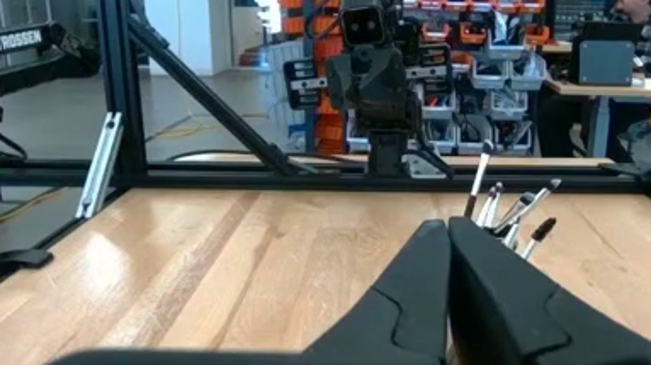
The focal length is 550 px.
Q: how far away is the spot at pixel column 412, row 11 from the camera in this shot
[metres] Number only.
A: 2.07
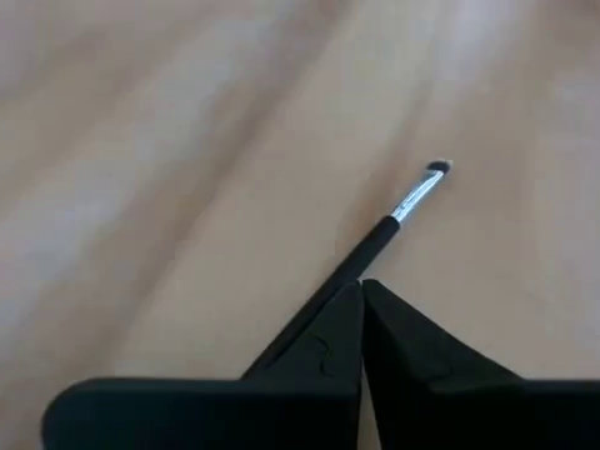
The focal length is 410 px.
Q: how far away is the spot at pixel column 264, row 331 from the camera in this shot
[metres] Number only.
A: 0.10
